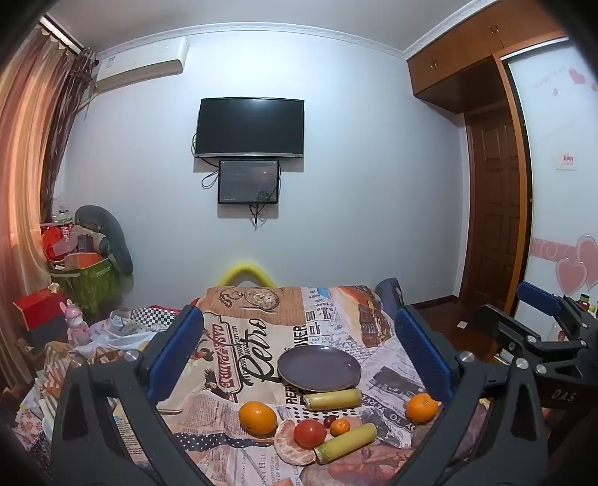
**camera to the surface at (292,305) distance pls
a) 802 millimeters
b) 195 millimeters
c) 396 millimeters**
a

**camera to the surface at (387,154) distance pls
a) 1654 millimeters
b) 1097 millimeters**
a

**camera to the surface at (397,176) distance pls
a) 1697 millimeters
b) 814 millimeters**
a

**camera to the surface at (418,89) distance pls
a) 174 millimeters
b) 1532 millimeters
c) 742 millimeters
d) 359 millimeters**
b

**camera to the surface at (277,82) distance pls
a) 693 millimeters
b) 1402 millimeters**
b

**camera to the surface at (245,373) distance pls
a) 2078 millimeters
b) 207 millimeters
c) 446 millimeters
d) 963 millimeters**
c

